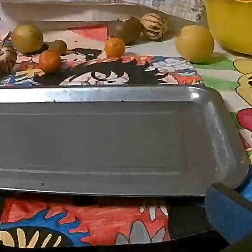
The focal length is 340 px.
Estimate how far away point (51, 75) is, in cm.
49.4
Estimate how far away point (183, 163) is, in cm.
26.5
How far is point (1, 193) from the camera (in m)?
0.246
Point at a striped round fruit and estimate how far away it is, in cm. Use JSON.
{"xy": [0, 58], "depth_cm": 48.9}
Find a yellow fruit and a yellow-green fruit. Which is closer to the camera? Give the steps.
Yellow fruit: pixel (194, 44), depth ≈ 47.1 cm
Yellow-green fruit: pixel (27, 38), depth ≈ 57.4 cm
Depths: 47.1 < 57.4
Closer: yellow fruit
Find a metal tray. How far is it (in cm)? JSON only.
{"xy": [74, 141], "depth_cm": 31.8}
